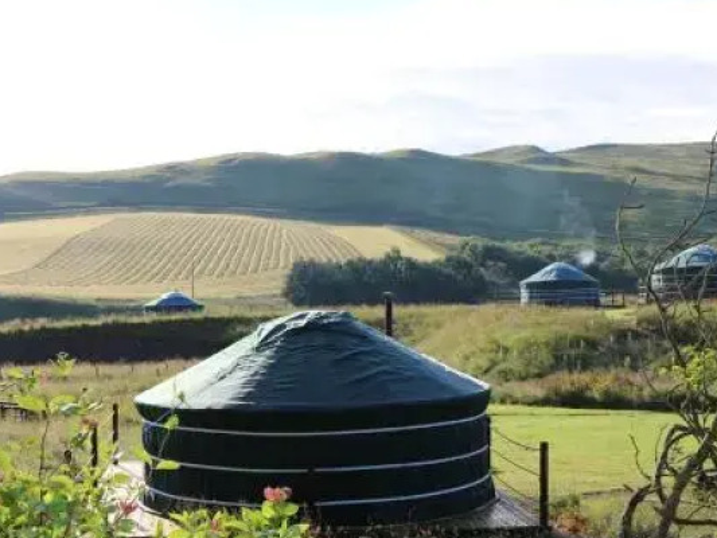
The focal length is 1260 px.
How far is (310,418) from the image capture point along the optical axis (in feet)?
40.8

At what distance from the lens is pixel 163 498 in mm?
13497

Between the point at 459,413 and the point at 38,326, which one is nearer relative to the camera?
the point at 459,413

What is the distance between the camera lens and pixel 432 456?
511 inches

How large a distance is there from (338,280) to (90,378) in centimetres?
3086

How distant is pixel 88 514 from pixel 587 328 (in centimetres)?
3292

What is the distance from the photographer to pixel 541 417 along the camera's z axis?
25.2m

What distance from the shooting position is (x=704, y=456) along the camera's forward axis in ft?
20.0

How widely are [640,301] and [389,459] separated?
41.4 metres

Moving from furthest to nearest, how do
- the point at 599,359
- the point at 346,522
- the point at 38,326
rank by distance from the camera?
1. the point at 38,326
2. the point at 599,359
3. the point at 346,522

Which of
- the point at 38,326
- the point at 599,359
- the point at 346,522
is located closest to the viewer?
the point at 346,522

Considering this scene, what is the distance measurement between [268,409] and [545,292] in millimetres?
41012

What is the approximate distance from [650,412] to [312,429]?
15.5m

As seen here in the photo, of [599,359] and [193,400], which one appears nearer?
[193,400]

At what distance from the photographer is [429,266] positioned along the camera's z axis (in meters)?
66.7

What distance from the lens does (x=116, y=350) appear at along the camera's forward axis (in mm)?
44551

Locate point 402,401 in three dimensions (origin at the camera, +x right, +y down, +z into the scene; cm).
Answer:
(44, 133, 1265)

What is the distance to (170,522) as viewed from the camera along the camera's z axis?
13.0 meters

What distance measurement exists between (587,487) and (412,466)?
3.87 meters

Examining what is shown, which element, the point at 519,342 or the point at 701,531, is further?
the point at 519,342

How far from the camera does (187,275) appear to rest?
73685 millimetres

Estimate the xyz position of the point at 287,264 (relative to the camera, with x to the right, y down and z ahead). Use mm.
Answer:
(-4334, -286, 76777)

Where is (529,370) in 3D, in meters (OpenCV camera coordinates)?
(4.47, 2.66, 33.01)
